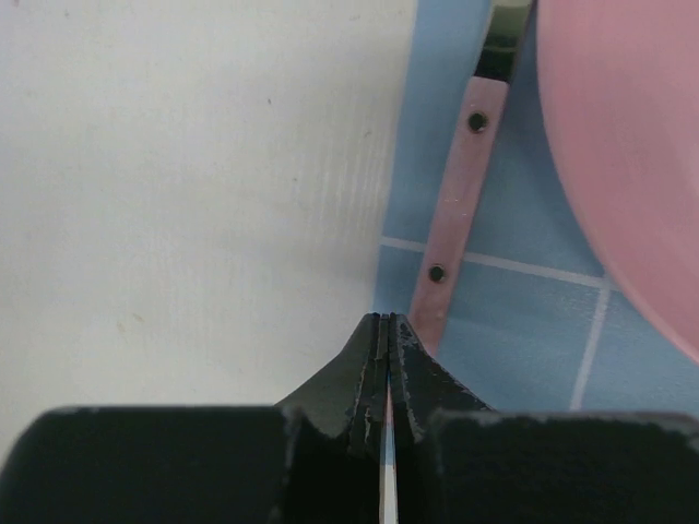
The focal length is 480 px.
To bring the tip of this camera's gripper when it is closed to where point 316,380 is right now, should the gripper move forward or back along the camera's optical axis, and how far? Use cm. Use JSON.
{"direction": "back", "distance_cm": 5.6}

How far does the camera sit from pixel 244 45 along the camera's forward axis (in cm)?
16.3

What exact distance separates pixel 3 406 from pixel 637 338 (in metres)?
0.268

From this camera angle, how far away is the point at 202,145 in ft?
0.572

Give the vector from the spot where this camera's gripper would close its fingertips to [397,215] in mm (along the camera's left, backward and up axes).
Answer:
(-3, -4, 34)

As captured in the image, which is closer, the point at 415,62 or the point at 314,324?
the point at 415,62

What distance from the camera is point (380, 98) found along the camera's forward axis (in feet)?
0.490

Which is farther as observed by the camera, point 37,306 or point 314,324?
point 37,306

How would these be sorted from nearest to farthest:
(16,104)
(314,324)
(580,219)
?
(580,219) < (314,324) < (16,104)

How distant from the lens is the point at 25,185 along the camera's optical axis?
205 millimetres

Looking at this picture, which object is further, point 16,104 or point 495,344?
point 16,104

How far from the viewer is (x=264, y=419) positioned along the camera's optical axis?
34 millimetres

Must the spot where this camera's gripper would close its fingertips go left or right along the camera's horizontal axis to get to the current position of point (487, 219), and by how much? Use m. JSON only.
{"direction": "right", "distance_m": 0.030}

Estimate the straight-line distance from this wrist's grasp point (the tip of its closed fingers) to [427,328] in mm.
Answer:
13

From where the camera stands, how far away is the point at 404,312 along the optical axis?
0.156m

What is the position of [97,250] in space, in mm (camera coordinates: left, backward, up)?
(100, -199, 5)

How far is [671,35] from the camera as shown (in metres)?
0.111

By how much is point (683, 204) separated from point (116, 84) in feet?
0.629

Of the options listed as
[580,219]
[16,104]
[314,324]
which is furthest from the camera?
[16,104]

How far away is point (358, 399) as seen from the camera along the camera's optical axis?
0.082 m

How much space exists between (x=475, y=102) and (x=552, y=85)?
0.027 metres

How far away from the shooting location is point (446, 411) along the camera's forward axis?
7.4 cm

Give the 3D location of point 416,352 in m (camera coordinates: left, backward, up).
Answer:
(-0.015, -0.107, -0.021)

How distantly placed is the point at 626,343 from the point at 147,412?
0.139 m

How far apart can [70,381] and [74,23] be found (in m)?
0.145

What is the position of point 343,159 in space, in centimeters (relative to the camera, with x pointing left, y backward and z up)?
(0.2, -15.7, 3.3)
